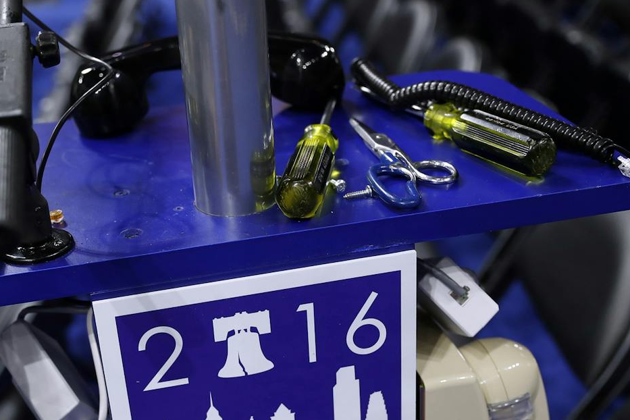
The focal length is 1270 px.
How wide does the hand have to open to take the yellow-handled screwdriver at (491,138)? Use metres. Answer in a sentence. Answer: Side to side, the width of the yellow-handled screwdriver at (491,138) is about 0.034 metres.
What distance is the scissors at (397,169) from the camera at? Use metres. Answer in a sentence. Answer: Looking through the camera, the scissors at (397,169) is about 0.996 metres away.
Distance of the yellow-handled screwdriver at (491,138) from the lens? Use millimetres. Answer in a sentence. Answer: The yellow-handled screwdriver at (491,138) appears at a camera distance of 997 millimetres.
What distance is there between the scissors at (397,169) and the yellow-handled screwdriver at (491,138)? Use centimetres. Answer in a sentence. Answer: The segment joining the scissors at (397,169) and the yellow-handled screwdriver at (491,138) has a length of 7.8 centimetres.
